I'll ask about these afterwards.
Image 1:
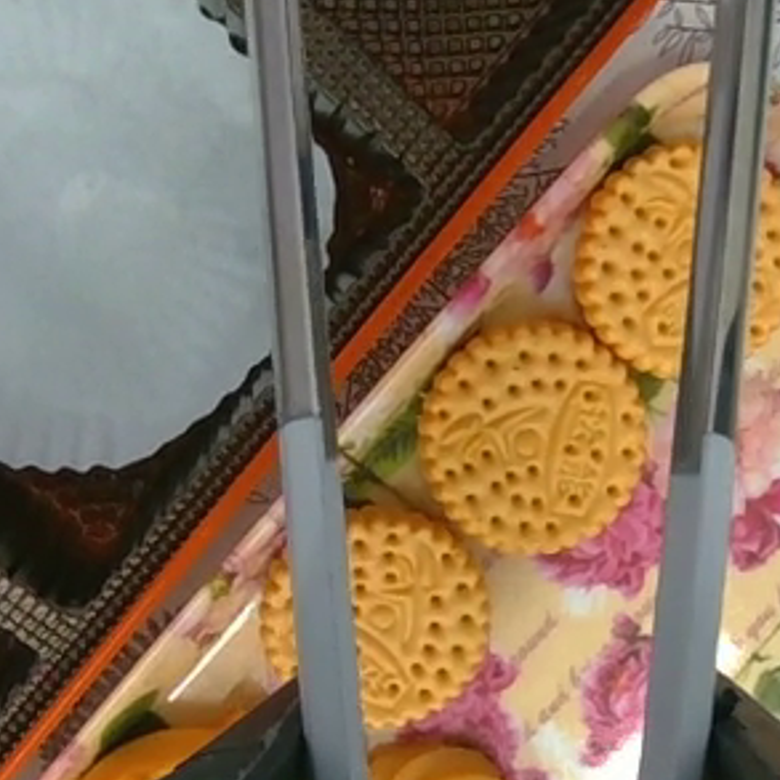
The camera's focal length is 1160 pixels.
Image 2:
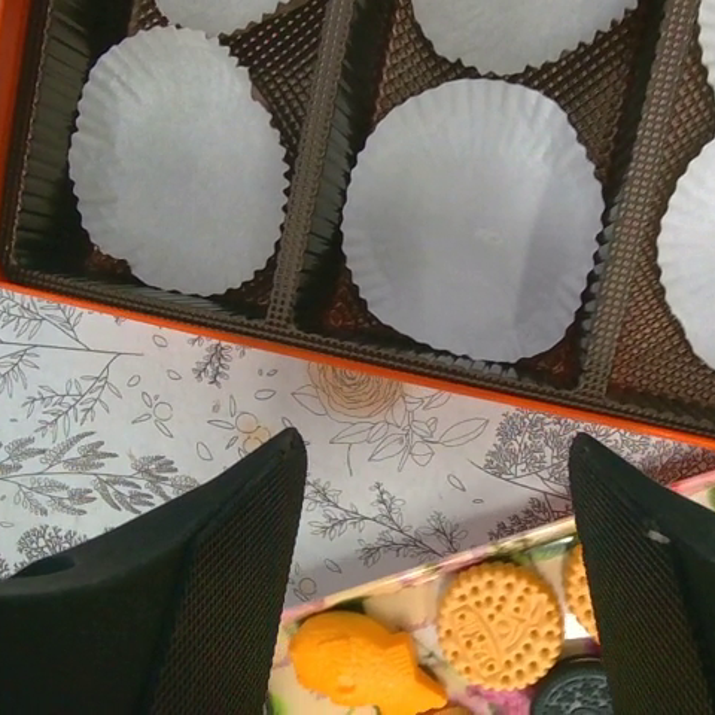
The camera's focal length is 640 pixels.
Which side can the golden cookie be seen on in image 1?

Right.

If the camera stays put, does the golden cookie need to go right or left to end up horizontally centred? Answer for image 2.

Left.

